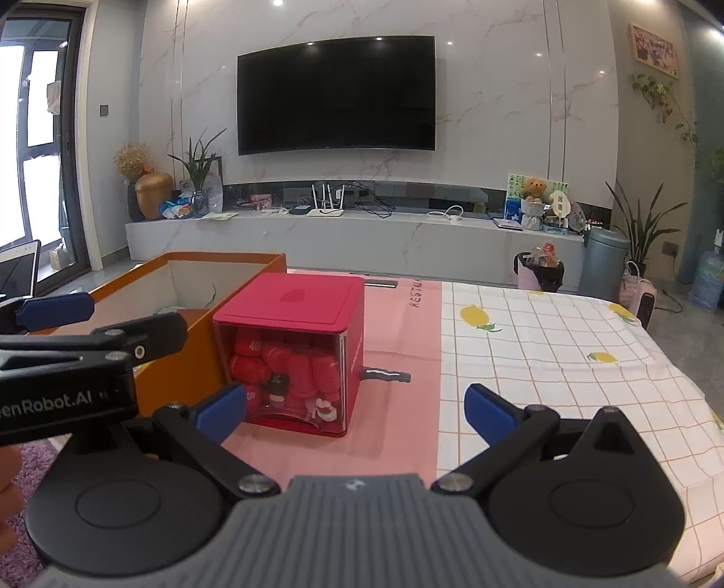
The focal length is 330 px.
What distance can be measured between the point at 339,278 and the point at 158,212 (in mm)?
2299

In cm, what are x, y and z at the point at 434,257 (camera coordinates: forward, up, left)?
(172.0, 24.9, -40.4)

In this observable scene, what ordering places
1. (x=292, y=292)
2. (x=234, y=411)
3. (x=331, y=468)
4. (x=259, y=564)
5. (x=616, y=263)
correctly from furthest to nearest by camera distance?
(x=616, y=263), (x=292, y=292), (x=331, y=468), (x=234, y=411), (x=259, y=564)

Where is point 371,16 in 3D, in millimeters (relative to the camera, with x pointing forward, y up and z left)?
(1423, 1654, -85)

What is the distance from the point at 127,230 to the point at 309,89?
66.04 inches

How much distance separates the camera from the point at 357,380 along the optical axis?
341 millimetres

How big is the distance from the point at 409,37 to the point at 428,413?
1.878 metres

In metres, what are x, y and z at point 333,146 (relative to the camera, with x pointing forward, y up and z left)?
(1.746, 0.886, 0.126)

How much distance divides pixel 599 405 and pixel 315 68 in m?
1.970

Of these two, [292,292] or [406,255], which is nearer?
[292,292]

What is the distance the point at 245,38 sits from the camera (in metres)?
1.587

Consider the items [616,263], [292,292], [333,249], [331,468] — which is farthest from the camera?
[333,249]

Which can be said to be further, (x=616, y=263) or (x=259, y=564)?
(x=616, y=263)

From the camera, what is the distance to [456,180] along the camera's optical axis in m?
1.761

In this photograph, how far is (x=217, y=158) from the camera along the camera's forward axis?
1961 mm

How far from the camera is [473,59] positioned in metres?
1.426

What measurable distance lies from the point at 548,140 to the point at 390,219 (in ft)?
3.407

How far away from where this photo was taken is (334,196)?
189.4 centimetres

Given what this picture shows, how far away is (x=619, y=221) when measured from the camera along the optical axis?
1580 millimetres

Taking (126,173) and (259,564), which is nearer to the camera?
(259,564)

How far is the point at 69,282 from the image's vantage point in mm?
1844

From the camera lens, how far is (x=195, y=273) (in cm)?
46.7

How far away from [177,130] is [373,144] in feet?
4.709
